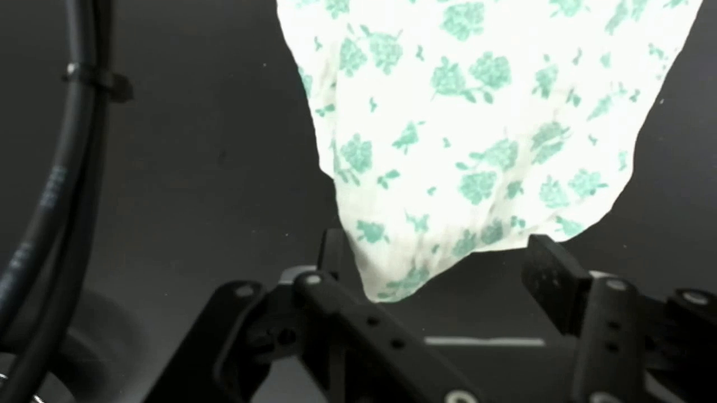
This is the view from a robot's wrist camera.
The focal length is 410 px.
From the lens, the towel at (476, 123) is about 146 millimeters away.
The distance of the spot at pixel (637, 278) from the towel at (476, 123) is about 133 millimeters.
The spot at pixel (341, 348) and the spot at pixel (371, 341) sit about 11 millimeters from each other.
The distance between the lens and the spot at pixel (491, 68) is 142 millimeters.
